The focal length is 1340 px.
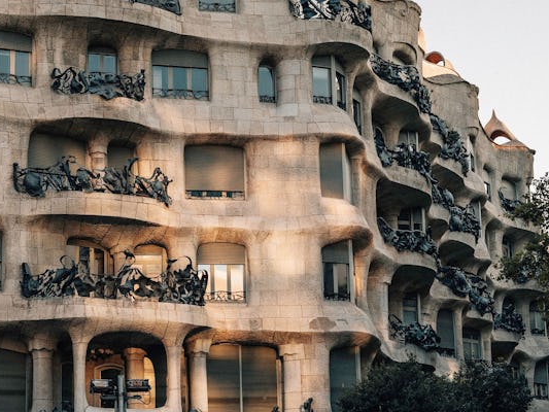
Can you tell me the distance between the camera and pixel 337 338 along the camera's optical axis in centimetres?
4159

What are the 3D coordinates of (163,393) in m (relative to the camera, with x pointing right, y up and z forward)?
(-3.28, -5.54, 39.55)

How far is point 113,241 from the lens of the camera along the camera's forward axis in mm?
40217

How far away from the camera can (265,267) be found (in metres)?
41.8

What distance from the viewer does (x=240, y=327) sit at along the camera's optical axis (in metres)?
41.1

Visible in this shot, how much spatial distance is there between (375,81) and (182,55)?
24.9ft

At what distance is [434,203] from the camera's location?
5394 cm

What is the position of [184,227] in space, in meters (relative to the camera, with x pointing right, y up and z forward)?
(-2.73, -0.64, 40.84)

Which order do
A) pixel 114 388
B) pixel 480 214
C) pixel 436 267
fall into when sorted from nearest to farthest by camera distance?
pixel 114 388 < pixel 436 267 < pixel 480 214

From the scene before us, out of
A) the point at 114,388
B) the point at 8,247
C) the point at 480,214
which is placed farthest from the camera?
the point at 480,214

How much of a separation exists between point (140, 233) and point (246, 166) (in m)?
4.42

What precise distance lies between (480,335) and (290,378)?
68.4 ft

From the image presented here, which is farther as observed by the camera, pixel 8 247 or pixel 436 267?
pixel 436 267

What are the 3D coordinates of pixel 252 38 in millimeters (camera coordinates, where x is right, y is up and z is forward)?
(-692, 5355, 42994)

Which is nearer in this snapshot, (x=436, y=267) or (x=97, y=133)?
(x=97, y=133)

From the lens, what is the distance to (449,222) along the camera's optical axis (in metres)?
55.9

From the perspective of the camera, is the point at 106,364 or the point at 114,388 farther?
the point at 106,364

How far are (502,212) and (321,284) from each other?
27859mm

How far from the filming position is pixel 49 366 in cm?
3826

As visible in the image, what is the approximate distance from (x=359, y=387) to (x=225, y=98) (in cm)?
1014

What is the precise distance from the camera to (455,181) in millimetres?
59401

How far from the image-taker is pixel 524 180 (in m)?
70.6

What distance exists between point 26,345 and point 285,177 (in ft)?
32.2
